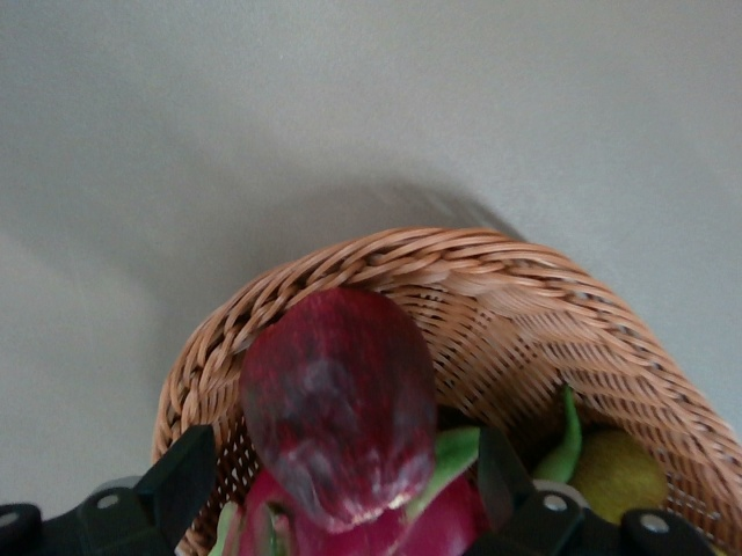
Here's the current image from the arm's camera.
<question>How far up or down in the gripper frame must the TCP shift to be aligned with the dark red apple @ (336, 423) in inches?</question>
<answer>0.8 inches up.</answer>
